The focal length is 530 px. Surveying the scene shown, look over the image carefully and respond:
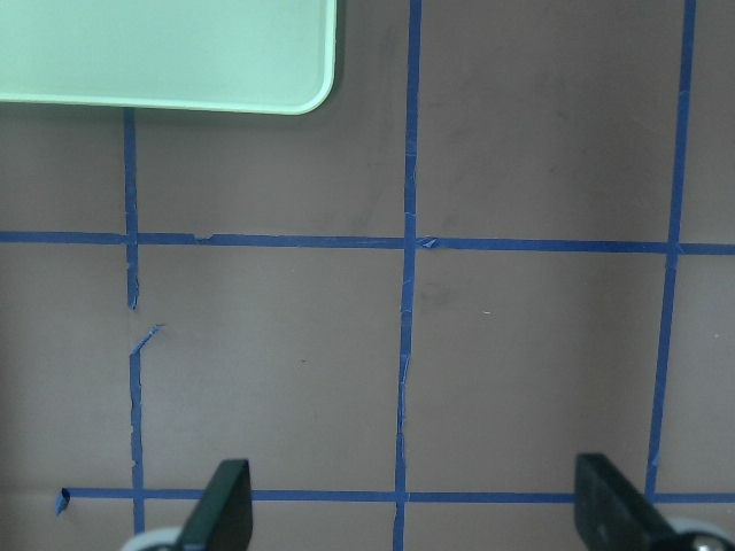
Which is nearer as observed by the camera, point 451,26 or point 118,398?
point 451,26

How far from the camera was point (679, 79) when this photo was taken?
0.455m

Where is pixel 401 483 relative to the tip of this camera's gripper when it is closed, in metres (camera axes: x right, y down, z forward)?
(0.018, 0.134, 0.333)

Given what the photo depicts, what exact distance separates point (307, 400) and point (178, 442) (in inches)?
4.87

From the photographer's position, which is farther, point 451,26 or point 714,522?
point 714,522

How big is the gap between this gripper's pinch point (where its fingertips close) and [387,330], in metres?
0.316

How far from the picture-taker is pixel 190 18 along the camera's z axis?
0.441 meters

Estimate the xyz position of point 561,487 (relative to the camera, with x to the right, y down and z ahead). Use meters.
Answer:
(0.179, 0.196, 0.497)

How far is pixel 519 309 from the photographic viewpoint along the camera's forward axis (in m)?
0.477

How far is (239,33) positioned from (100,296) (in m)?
0.256

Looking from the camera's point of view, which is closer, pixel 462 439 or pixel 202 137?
pixel 202 137

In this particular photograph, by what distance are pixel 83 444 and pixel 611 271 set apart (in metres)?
0.501

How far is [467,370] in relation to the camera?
1.582 ft

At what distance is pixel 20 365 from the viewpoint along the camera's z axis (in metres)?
0.473

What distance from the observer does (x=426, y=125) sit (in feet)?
1.496

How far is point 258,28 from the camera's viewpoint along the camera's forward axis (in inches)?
17.45

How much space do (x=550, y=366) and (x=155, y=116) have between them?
1.343 ft

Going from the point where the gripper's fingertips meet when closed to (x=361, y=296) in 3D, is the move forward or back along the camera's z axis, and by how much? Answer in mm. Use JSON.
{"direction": "forward", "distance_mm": 312}

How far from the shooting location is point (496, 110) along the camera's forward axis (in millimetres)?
455

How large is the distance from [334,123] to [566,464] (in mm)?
374

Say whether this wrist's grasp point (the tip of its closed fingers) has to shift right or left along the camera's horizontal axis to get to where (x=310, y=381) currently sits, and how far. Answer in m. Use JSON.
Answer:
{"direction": "left", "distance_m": 0.065}

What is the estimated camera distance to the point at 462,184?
46.2 cm

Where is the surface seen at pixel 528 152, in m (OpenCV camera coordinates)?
(0.138, -0.108, 0.460)

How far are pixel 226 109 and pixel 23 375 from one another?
0.299 m

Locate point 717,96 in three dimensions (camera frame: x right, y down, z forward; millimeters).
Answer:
(300, -156, 457)
